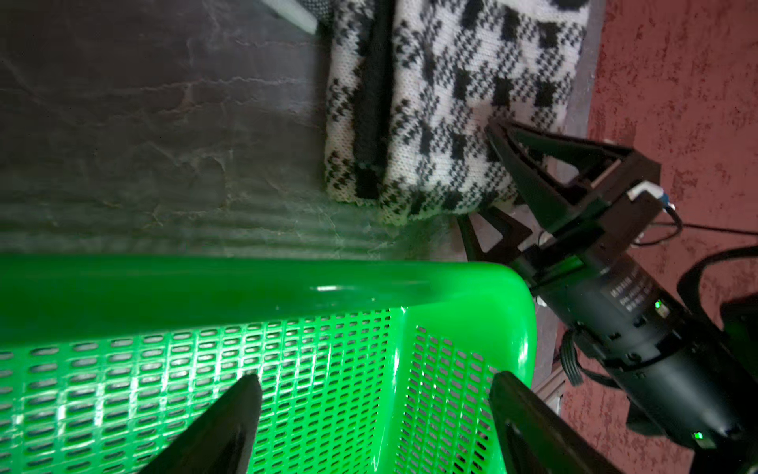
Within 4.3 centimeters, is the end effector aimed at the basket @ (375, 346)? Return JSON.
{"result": false}
